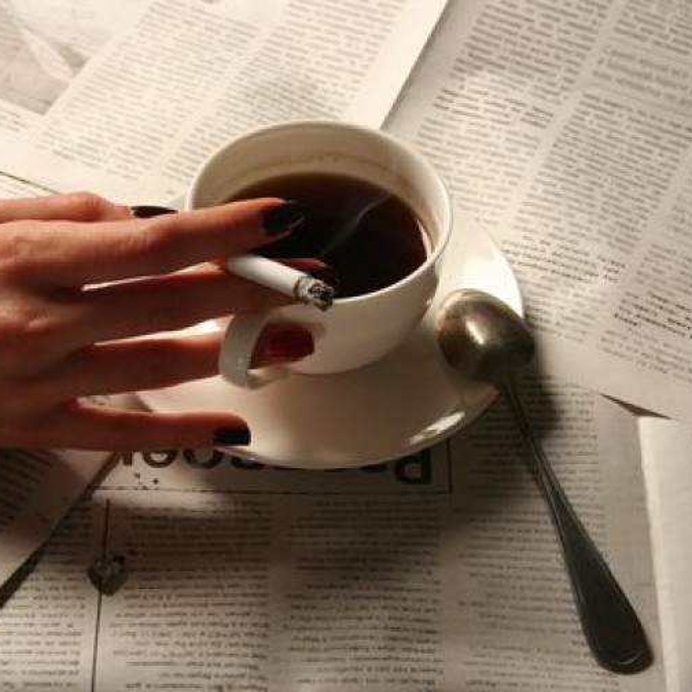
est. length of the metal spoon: 13.4cm.
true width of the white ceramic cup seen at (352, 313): 8.5cm.
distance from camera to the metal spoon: 43.1cm.
